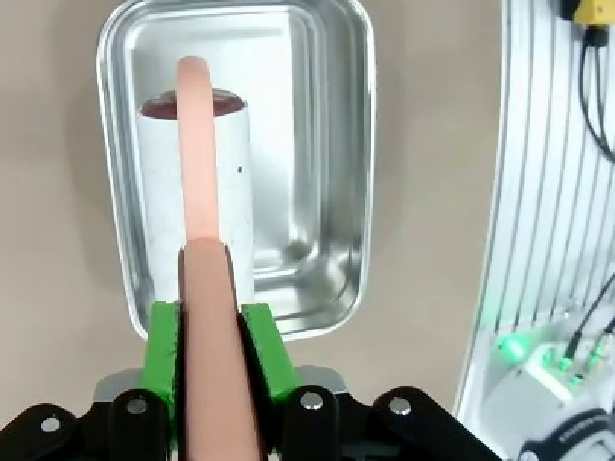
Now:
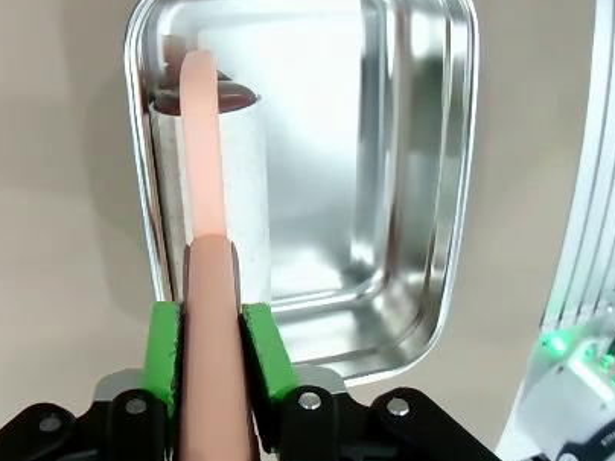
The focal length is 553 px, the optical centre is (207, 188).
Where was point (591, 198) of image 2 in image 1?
[538, 207]
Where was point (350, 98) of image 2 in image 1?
[284, 100]
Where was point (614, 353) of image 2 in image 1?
[571, 356]
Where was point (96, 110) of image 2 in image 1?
[77, 108]
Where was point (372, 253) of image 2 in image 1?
[307, 234]
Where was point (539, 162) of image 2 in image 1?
[459, 157]
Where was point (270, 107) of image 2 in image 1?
hidden
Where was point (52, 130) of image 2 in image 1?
[41, 124]
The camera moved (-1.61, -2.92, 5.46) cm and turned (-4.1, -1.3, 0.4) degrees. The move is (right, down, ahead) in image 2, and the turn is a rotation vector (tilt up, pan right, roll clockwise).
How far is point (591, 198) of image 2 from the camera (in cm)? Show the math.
Match in image 1: (538, 207)
Lens distortion: too large to triangulate
Depth ≈ 46.6 cm
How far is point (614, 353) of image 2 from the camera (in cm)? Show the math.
Match in image 1: (571, 356)
Lens distortion: too large to triangulate
Depth ≈ 50.3 cm
